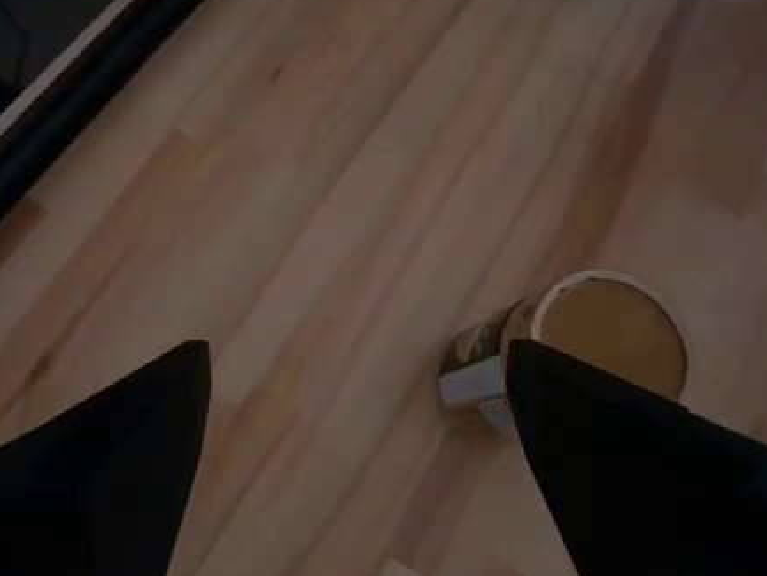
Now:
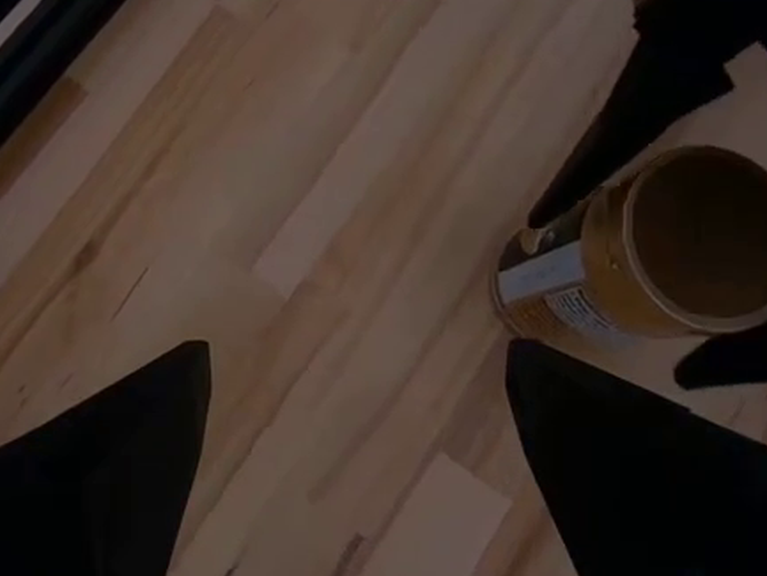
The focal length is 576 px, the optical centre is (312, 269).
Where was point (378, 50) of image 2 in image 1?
[323, 167]
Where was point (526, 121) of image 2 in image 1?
[463, 228]
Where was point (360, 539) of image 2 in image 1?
out of view
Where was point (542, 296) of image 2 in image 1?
[476, 404]
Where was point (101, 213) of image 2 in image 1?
[58, 326]
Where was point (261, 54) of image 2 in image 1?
[214, 172]
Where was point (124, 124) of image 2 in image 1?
[83, 240]
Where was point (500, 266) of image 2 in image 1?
[440, 372]
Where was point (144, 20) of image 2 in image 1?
[105, 143]
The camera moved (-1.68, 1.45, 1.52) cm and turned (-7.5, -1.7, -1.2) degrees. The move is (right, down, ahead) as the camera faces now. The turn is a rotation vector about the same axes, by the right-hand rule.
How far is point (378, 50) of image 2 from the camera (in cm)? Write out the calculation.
Match in image 1: (323, 167)
Lens distortion: small
Corrected for the turn = (323, 167) rotated by (7.5, 1.7, 1.2) degrees = (344, 87)
Shift in y = 87 - 50 = 37 px
Pixels from centre = 87 - 269 = -182 px
Depth = (focal length × move down - pixels from centre × move ahead) / shift = (576 × 1.45 - (-182) × 1.52) / 37 = (835.2 - (-276.64)) / 37 = 1111.84 / 37 = 30.0 cm
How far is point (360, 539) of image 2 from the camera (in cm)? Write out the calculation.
Match in image 1: out of view, so can't triangulate
Depth by eye ≈ 25.9 cm
